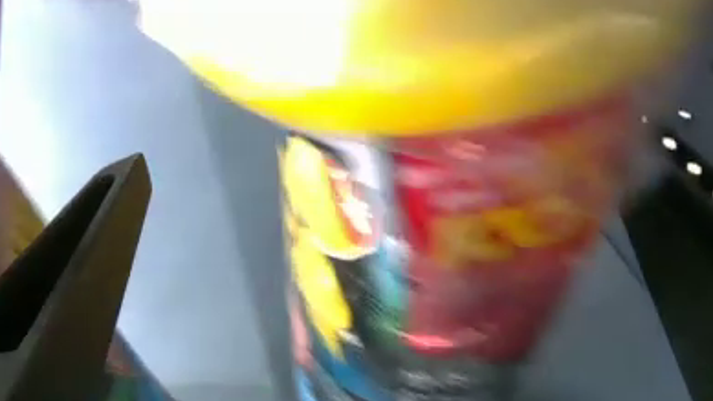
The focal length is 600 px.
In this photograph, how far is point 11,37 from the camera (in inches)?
15.51

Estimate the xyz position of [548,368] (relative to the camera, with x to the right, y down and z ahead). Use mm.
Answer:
(77, 68, 243)

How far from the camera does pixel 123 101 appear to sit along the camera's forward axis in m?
0.351

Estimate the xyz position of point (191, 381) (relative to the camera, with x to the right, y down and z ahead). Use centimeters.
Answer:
(-6.7, 7.4, 24.1)

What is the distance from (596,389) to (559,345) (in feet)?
0.070

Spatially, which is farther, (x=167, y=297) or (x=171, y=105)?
(x=171, y=105)

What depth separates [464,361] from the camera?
0.355ft

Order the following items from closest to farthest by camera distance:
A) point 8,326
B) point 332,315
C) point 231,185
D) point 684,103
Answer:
1. point 8,326
2. point 332,315
3. point 684,103
4. point 231,185

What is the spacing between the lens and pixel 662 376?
24.0 cm

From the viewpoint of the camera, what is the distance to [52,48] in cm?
38.5

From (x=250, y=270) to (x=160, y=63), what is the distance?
172mm

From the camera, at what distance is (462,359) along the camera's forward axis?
0.107m

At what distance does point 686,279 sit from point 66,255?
4.06 inches

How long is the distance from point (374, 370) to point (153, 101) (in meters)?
0.280

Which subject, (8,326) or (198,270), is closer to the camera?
(8,326)

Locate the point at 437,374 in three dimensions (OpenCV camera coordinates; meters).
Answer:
(0.015, 0.032, 0.112)

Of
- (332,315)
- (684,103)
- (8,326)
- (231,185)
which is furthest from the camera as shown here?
(231,185)

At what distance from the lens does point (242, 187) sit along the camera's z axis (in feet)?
1.008

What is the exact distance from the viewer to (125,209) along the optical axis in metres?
0.113

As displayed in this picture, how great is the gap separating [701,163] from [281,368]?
0.184 m

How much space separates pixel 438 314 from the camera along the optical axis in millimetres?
97

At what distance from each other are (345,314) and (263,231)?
0.186 metres

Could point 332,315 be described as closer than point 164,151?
Yes
